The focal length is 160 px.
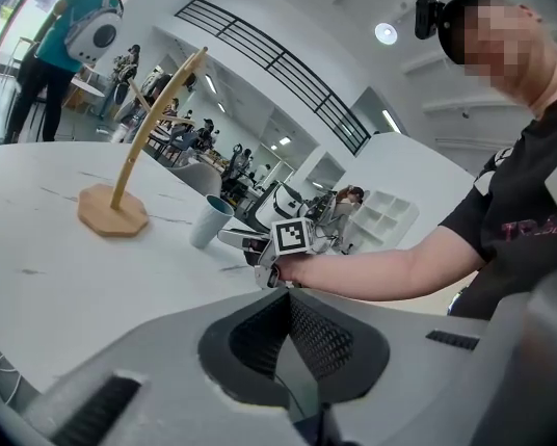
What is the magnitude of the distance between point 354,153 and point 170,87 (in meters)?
4.353

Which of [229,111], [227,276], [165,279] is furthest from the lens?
[229,111]

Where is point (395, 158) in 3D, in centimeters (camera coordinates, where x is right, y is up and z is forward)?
(220.3, 119.7, 237.7)

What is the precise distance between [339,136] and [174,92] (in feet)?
13.406

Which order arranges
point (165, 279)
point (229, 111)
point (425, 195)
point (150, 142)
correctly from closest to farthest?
point (165, 279)
point (425, 195)
point (150, 142)
point (229, 111)

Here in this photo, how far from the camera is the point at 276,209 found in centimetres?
276.4

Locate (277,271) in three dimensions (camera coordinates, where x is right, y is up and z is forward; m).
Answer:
(-0.002, -0.102, 0.323)

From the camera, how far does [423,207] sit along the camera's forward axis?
1600 millimetres

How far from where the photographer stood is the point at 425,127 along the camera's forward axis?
320.9 cm

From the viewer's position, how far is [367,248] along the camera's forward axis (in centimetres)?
192.2

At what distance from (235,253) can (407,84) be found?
5507mm

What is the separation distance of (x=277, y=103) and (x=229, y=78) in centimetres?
151.2

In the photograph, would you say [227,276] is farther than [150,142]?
No

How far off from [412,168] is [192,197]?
9.784 ft

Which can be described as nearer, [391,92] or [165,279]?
[165,279]

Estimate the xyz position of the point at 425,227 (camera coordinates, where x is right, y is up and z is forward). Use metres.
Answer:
(1.796, -0.082, 1.485)

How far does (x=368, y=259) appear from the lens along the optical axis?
11.44 inches

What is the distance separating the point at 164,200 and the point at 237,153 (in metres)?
2.430

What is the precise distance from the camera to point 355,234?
219.9 cm

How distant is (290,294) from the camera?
102 millimetres

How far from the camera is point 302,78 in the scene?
107.90 inches

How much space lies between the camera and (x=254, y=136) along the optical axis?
16.273 ft

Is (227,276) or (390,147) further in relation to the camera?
(390,147)
